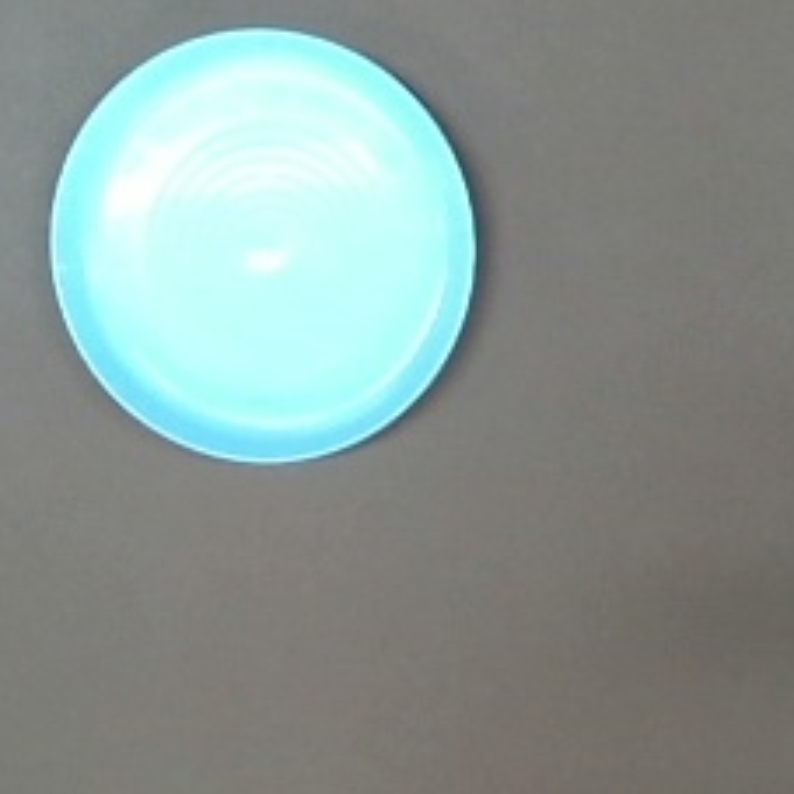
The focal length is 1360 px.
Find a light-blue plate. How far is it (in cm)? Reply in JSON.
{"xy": [264, 229], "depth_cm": 58.9}
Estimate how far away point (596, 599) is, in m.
0.622
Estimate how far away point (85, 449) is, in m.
0.620
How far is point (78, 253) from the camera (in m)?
0.592
